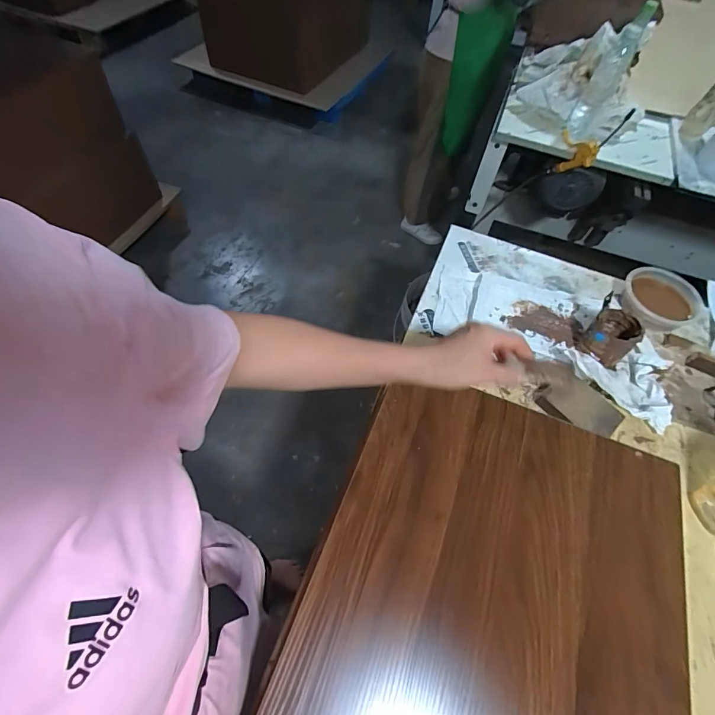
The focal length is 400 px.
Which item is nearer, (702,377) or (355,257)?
(702,377)

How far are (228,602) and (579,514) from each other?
1.202ft

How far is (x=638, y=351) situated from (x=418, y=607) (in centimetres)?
52.3

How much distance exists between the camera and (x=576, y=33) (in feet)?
4.15

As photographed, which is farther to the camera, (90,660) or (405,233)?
(405,233)

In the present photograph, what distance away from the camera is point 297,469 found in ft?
4.50

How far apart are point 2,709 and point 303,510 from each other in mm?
1211

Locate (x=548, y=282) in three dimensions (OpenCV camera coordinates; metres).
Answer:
(0.357, -0.140, 0.739)

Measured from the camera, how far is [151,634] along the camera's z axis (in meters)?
0.21

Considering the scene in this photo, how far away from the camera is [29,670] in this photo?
168mm

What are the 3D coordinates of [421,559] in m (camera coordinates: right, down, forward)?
(0.064, 0.201, 0.393)

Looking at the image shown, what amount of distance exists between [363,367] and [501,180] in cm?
132.9

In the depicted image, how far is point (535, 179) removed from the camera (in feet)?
3.73

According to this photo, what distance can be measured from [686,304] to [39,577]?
891 mm

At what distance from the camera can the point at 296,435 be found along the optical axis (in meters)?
1.44

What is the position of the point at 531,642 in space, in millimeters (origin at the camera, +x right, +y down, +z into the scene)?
(159, 262, 363)

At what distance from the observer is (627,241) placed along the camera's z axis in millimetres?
1510

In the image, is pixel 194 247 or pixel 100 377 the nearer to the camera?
pixel 100 377

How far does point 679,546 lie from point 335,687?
1.229ft

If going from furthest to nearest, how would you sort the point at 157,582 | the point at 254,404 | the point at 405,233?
the point at 405,233
the point at 254,404
the point at 157,582

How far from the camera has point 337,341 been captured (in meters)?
0.42

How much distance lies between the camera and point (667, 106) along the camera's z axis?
1094mm

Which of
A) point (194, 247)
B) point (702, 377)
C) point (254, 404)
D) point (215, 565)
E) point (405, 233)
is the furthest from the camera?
point (405, 233)
